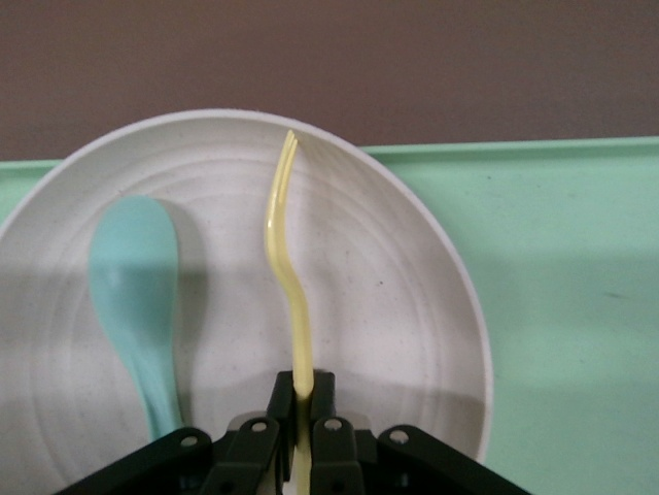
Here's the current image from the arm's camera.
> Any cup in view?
No.
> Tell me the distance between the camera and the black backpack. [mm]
Can't see any black backpack.
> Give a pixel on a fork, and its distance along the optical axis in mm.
(287, 289), 158 millimeters
